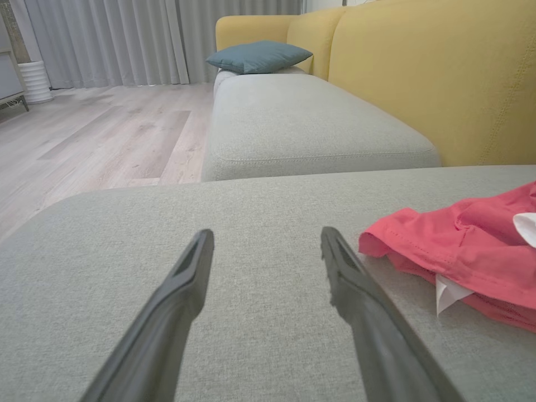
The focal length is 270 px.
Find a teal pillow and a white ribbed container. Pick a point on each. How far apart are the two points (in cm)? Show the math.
Teal pillow: at (259, 57), depth: about 150.0 cm
White ribbed container: at (38, 95), depth: about 255.6 cm
Offset across the image: about 218.8 cm
Depth offset = 255.6 - 150.0 = 105.6 cm
Straight-line distance = sqrt(offset across the image^2 + depth offset^2) = sqrt(218.8^2 + 105.6^2) = 243.0 cm
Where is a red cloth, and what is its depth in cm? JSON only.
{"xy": [458, 242], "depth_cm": 20.8}
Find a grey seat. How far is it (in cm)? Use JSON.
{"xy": [16, 341], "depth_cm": 20.0}
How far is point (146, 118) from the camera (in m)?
2.07
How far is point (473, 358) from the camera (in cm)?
17.9
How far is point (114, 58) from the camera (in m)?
3.15
